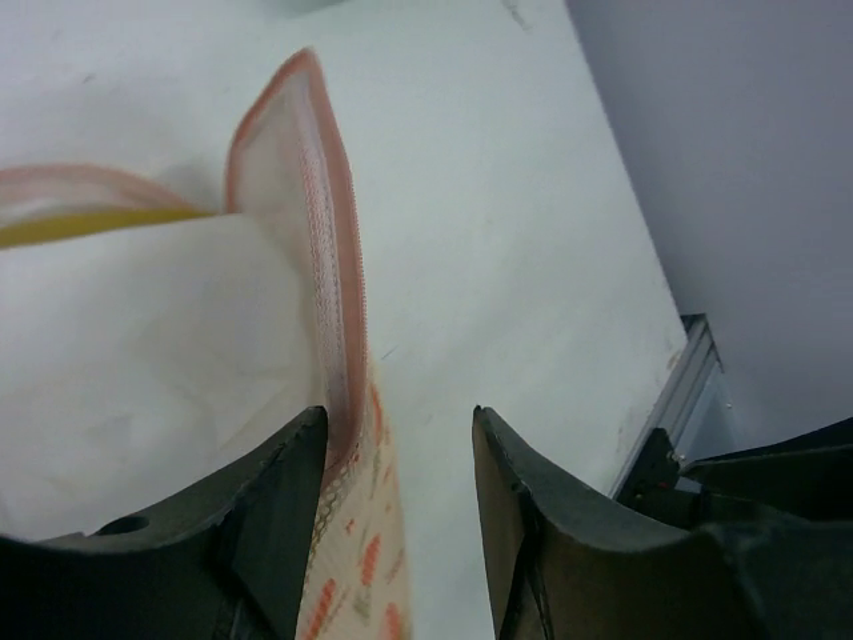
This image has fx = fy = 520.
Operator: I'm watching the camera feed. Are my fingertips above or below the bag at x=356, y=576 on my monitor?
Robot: above
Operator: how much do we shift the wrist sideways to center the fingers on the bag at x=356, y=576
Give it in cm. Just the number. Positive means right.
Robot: -3.4
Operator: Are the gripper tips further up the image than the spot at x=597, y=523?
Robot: yes
